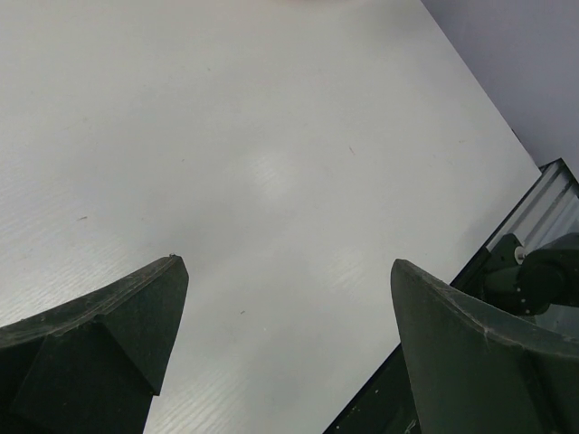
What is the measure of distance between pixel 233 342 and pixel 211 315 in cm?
3.4

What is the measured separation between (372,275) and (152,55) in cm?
34.4

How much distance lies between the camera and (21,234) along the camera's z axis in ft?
1.094

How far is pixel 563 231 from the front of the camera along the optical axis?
0.619 metres

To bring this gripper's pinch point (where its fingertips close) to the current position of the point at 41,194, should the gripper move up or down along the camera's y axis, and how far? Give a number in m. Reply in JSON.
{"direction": "up", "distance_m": 0.038}

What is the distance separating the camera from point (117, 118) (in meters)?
0.391

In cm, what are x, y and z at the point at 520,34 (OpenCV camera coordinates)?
(37.2, -29.3, 61.9)

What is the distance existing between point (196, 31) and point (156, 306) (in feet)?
1.363

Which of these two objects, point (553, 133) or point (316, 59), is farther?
point (553, 133)

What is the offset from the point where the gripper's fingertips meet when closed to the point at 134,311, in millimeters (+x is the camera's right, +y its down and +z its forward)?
(-40, 7, -45)

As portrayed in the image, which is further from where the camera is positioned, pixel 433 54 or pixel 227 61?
pixel 433 54

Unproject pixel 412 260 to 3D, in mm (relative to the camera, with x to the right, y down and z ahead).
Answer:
(155, 55, 487)

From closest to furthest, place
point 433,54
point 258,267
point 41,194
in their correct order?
point 41,194, point 258,267, point 433,54

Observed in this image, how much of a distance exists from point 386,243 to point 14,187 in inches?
15.19

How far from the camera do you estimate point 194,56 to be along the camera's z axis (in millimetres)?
443

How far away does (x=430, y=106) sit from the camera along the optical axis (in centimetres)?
57.2

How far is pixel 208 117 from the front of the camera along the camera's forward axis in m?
0.430

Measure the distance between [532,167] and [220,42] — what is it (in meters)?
0.524

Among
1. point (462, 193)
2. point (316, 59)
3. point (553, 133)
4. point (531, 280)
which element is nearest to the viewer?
point (531, 280)

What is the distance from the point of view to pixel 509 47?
63.7 cm

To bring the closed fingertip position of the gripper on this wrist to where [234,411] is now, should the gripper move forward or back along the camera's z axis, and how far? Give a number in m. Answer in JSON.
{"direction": "forward", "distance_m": 0.212}

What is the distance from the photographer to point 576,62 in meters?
0.586

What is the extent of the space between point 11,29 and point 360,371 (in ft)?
1.590

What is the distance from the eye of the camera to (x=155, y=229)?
37.7 centimetres

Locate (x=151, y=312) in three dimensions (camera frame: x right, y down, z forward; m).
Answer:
(-0.041, 0.028, 0.116)

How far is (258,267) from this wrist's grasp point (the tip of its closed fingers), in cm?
26.1
